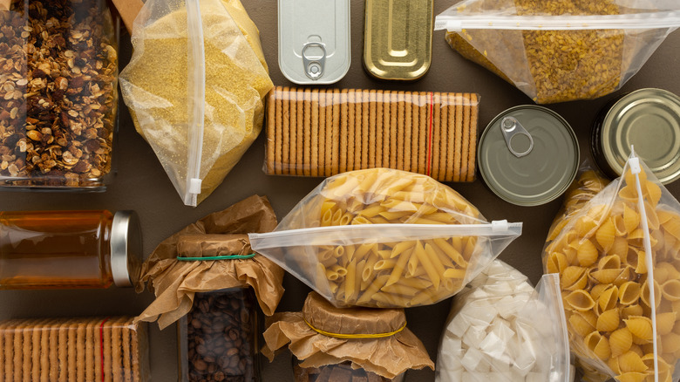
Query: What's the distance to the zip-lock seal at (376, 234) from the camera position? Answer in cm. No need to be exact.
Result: 53cm
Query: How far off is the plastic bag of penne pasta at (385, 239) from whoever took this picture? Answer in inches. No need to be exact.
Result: 21in
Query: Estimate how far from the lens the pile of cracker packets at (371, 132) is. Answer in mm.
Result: 573mm
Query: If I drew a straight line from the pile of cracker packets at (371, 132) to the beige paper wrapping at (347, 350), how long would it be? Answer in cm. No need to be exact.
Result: 18cm
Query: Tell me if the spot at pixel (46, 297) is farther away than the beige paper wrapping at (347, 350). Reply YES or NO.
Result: YES
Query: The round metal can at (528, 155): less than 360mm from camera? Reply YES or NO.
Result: NO
